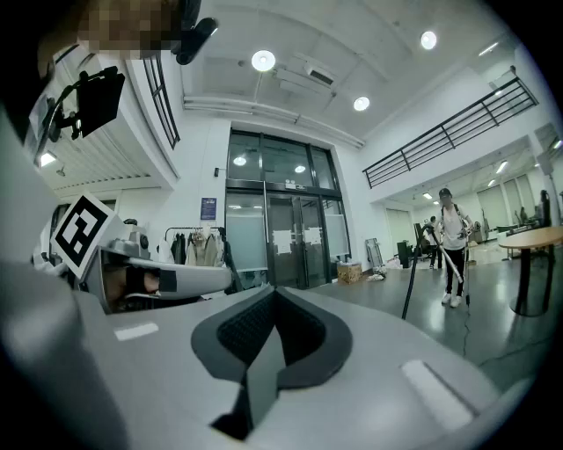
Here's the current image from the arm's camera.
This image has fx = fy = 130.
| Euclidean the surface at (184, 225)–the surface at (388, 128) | 6.69 meters. |
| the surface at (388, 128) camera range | 3.37 meters. |
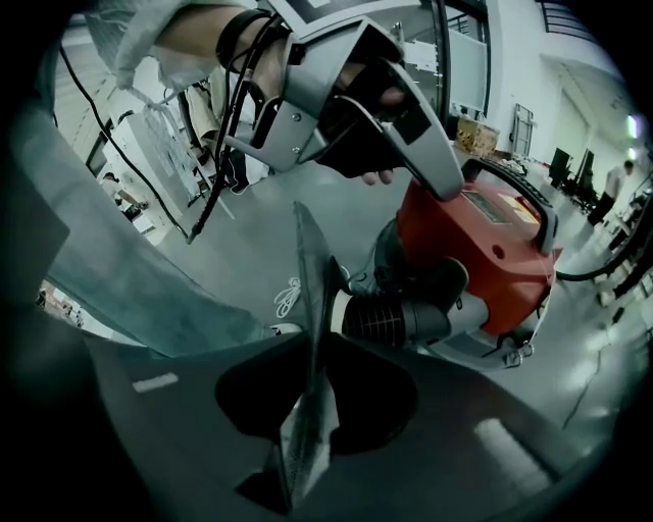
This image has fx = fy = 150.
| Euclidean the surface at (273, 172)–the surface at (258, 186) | 0.31 meters. |
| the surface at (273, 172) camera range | 1.65 meters. |
